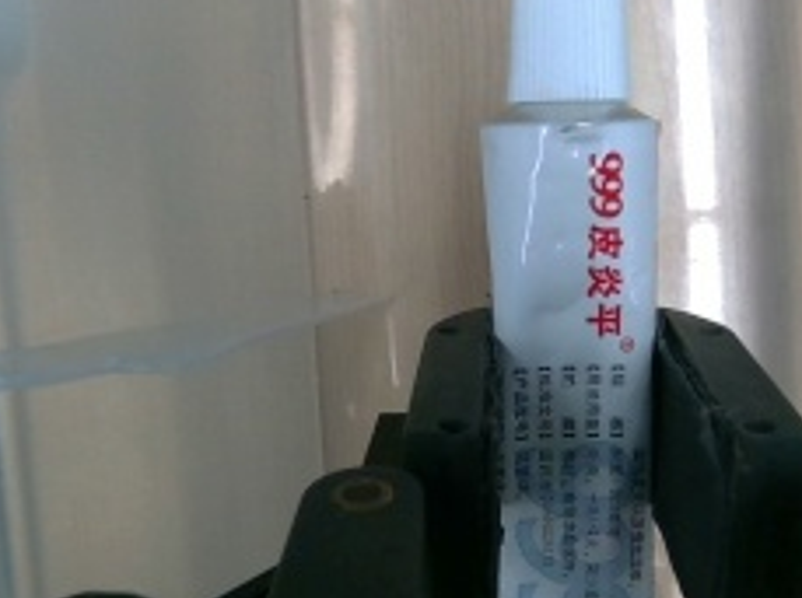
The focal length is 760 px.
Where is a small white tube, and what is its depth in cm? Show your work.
Position in the image: (569, 141)
Endpoints: (502, 351), (649, 351)
Apparent size = 649 - 502 = 147 px
Real size ≈ 1.8 cm
Depth = focal length × real size / apparent size = 760 × 1.8 / 147 = 9.3 cm
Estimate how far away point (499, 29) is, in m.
0.147
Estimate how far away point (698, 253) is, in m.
0.150
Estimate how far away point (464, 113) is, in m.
0.148
